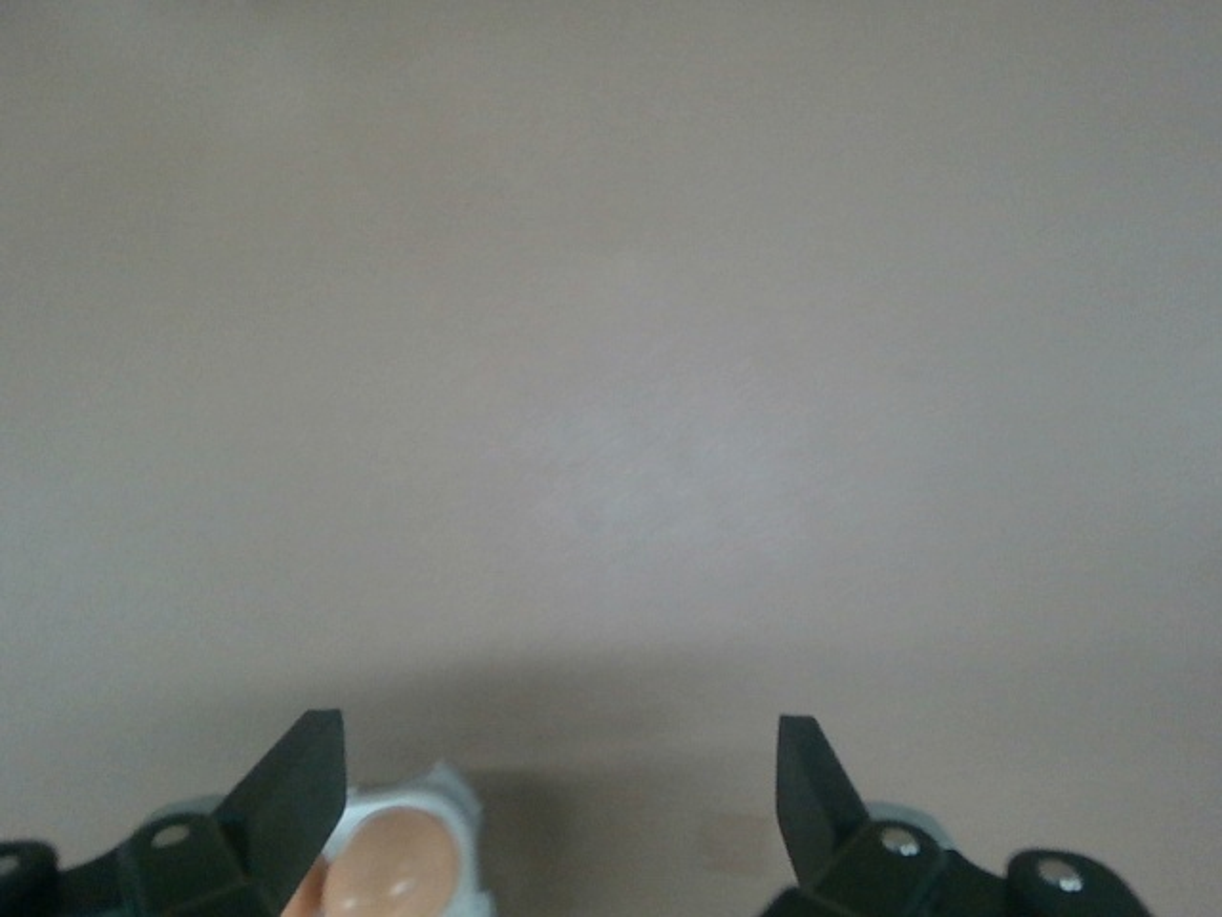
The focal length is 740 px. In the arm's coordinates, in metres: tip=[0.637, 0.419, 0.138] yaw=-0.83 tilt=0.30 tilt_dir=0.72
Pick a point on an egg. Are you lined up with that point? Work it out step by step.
Egg: pixel (396, 868)
Where the gripper would land: (586, 668)
Offset right in the picture: about -0.065 m
Offset up in the picture: about -0.062 m
Picture right, in the arm's axes = (cos(yaw), sin(yaw)) = (cos(-0.83), sin(-0.83)) = (0.675, -0.738)
Picture up, in the arm's axes = (-sin(yaw), cos(yaw)) = (0.738, 0.675)
Move = offset right * picture right + offset up * picture up = -0.065 * (0.675, -0.738) + (-0.062) * (0.738, 0.675) = (-0.090, 0.006) m
Target = tip + move = (0.637, 0.419) + (-0.090, 0.006) = (0.547, 0.425) m
Length of the move = sqrt((-0.090)^2 + 0.006^2) = 0.090 m
Lined up (within 0.02 m)? 0.090 >= 0.02, so no
